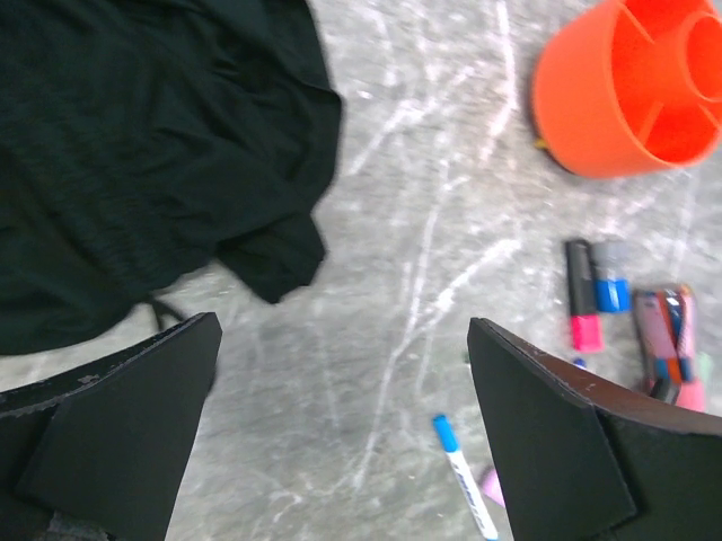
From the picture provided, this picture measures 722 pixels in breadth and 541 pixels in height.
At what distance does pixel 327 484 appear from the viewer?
1.102ft

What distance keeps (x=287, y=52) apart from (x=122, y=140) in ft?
0.452

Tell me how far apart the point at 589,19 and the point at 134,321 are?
405 millimetres

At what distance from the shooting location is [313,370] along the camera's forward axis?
1.097ft

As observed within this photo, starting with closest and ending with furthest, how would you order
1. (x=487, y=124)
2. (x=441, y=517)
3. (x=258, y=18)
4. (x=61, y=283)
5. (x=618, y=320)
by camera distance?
1. (x=61, y=283)
2. (x=258, y=18)
3. (x=441, y=517)
4. (x=487, y=124)
5. (x=618, y=320)

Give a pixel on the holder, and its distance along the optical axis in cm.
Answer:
(632, 90), 34.0 cm

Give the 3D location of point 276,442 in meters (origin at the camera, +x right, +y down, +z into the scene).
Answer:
(-0.061, 0.124, 0.324)

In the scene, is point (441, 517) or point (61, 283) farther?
point (441, 517)

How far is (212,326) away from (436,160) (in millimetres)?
281

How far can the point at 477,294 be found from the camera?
38.5 centimetres

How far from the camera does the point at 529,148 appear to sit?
40.9cm

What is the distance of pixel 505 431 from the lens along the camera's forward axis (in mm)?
112

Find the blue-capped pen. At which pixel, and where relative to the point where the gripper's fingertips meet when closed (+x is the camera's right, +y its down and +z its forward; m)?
(463, 479), offset (0.093, 0.155, 0.218)

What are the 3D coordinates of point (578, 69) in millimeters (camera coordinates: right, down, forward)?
(169, -157, 337)

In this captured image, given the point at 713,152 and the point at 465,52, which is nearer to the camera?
the point at 465,52

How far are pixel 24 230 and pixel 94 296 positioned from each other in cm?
4.9

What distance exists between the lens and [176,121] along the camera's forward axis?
0.819ft

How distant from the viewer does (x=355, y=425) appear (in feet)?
1.131

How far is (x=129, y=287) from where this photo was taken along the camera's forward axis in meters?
0.256
